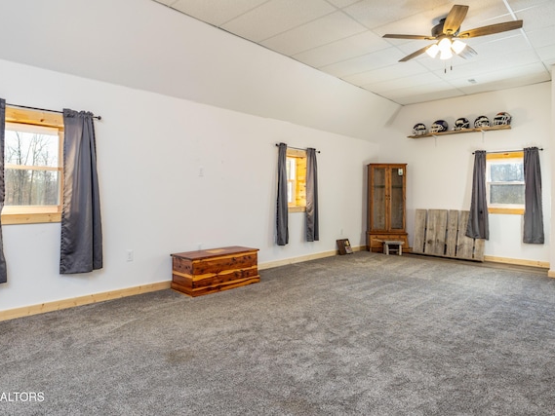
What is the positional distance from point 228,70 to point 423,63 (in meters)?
2.93

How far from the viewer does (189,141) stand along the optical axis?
4.97m

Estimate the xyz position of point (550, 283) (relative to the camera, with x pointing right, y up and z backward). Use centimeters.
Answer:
(392, -109, -525)

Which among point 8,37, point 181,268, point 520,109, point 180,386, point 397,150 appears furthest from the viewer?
point 397,150

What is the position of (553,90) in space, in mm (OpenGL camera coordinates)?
(4229, 1811, -5598)

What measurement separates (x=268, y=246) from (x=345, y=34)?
344 centimetres

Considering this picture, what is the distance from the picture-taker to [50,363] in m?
2.57

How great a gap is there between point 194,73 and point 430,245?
5.79 metres

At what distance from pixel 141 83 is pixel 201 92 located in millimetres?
825

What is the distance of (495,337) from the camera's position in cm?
323

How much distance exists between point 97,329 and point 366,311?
269cm

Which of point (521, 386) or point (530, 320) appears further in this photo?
point (530, 320)

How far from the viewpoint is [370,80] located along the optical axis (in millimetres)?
6200

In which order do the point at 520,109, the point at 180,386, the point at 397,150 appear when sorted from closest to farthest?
1. the point at 180,386
2. the point at 520,109
3. the point at 397,150

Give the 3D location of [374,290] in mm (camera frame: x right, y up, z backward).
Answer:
(1266, -1089, -4735)

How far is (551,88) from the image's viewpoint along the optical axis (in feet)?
19.3

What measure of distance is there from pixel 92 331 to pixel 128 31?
9.98ft

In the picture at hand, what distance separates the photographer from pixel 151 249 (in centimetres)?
460

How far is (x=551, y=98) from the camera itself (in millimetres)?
5853

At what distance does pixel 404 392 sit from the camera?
229 centimetres

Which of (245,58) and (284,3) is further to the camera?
(245,58)

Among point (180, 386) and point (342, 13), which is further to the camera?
point (342, 13)

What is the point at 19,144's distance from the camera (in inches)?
148
